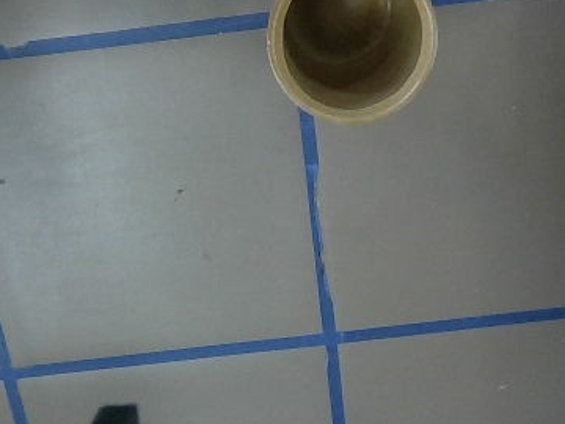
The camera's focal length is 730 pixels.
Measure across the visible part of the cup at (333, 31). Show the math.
Real span ≈ 8.0 cm
Edge pixels: (272, 14), (434, 60)
Span in the image = √((434 − 272)² + (60 − 14)²) = 168 px
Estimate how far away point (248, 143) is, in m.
0.497
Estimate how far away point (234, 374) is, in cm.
55.2
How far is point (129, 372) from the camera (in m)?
0.550
